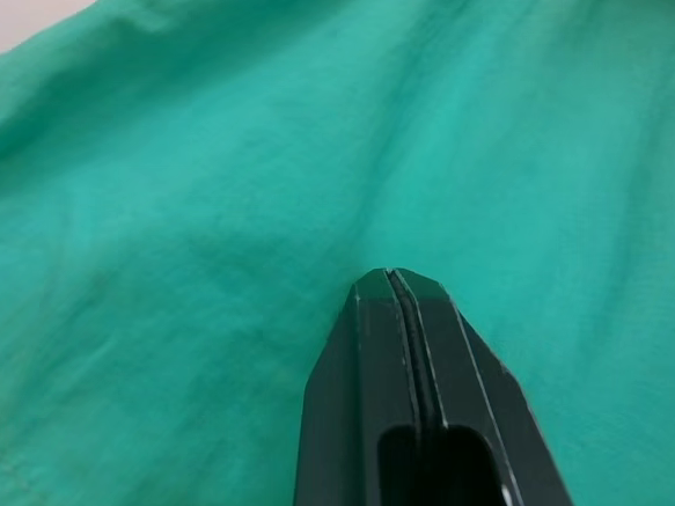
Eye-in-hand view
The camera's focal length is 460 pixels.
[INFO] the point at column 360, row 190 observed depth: 4 inches
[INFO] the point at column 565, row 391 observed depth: 3 inches
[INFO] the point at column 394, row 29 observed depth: 4 inches
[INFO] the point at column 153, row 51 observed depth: 4 inches
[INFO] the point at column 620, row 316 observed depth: 4 inches
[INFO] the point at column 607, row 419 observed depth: 3 inches
